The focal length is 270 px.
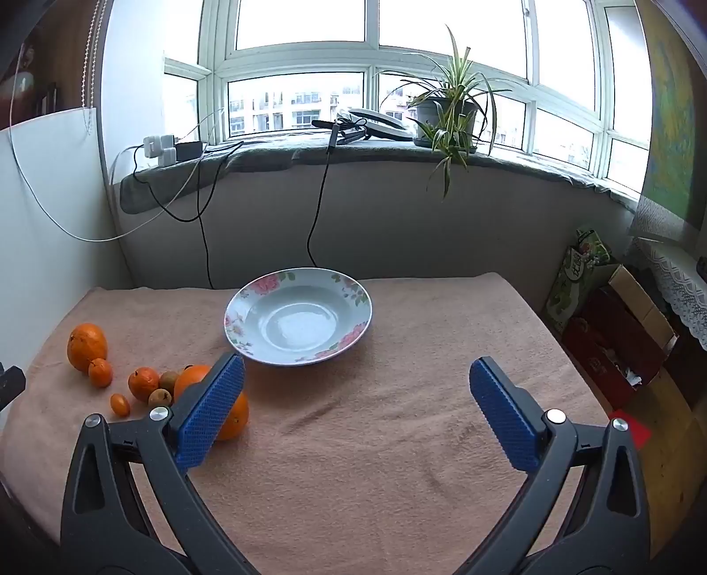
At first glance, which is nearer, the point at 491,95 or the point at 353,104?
the point at 491,95

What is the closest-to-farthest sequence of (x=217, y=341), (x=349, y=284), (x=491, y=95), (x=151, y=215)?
1. (x=217, y=341)
2. (x=349, y=284)
3. (x=491, y=95)
4. (x=151, y=215)

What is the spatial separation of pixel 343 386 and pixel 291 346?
0.08 m

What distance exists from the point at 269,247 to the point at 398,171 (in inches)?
11.41

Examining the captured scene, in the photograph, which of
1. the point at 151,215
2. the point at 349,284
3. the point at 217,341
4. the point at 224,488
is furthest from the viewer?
the point at 151,215

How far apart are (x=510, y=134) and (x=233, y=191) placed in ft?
4.81

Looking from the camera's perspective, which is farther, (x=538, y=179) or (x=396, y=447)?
(x=538, y=179)

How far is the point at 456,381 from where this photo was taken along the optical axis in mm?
260

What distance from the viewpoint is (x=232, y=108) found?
3.285 feet

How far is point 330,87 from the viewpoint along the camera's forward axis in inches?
39.96

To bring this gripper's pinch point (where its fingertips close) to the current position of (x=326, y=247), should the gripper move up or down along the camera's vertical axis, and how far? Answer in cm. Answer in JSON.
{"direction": "up", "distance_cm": 10.0}

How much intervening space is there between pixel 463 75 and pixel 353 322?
57.1 centimetres

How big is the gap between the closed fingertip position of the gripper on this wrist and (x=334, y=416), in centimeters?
13.6

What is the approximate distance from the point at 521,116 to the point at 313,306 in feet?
5.17

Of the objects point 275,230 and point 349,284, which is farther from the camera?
point 275,230

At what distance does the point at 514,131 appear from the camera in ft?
3.85

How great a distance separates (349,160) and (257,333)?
1.086 feet

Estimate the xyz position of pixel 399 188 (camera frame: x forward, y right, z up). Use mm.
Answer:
(491, 83, 172)

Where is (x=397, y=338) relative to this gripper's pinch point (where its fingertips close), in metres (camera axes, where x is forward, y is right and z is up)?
(0.189, 0.050, -0.034)

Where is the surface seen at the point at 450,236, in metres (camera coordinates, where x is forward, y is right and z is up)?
(0.555, 0.205, 0.092)

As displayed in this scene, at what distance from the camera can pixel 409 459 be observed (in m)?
0.19

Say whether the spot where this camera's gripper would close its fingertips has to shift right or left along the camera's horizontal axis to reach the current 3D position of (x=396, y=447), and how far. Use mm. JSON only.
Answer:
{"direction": "right", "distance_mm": 34}

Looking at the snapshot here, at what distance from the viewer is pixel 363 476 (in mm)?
176

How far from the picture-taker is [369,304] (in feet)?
1.05

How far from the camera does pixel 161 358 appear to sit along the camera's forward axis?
267 mm

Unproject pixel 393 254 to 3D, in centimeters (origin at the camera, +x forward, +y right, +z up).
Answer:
(55.9, 8.0, 5.2)

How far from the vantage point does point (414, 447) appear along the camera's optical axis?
19.6cm
